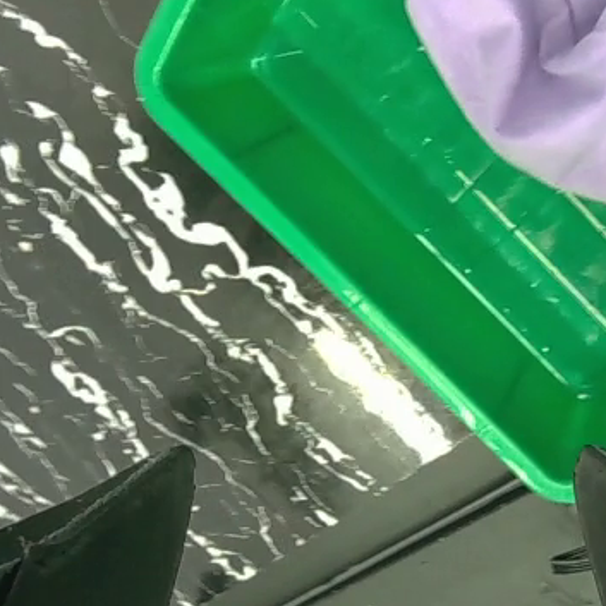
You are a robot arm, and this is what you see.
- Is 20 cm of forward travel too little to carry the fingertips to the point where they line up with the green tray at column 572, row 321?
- no
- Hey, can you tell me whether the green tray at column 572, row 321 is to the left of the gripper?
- no
